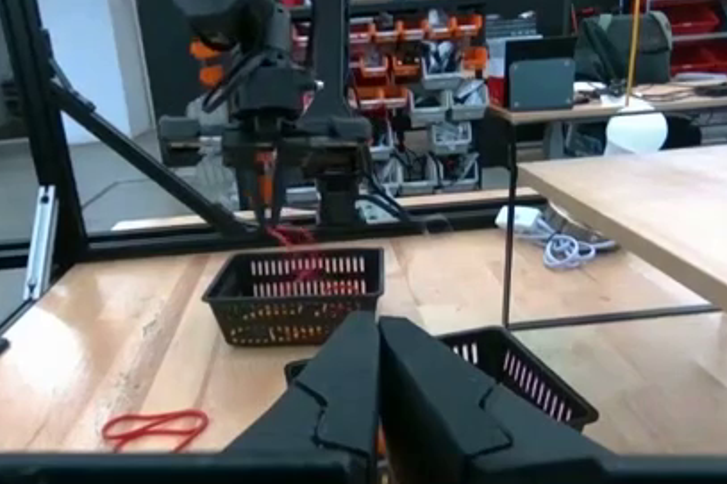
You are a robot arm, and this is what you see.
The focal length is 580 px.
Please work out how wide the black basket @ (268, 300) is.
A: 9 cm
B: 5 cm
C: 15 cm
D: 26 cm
C: 15 cm
